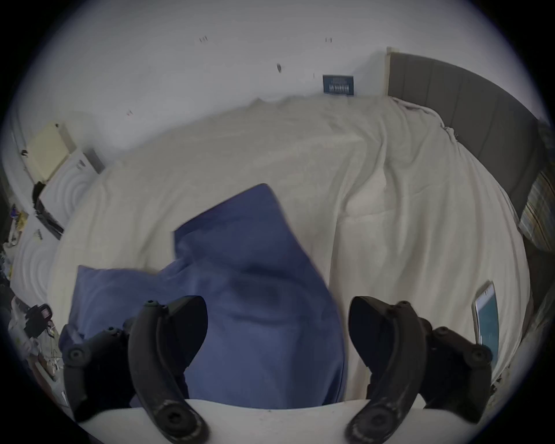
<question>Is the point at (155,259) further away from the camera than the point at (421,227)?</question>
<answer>yes</answer>
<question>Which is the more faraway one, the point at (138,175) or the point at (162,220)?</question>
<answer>the point at (138,175)</answer>
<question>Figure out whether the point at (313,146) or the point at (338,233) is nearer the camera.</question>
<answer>the point at (338,233)</answer>
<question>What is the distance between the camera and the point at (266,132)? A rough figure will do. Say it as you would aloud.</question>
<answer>thirty-nine centimetres</answer>
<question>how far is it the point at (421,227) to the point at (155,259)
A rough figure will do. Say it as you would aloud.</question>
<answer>forty-one centimetres</answer>
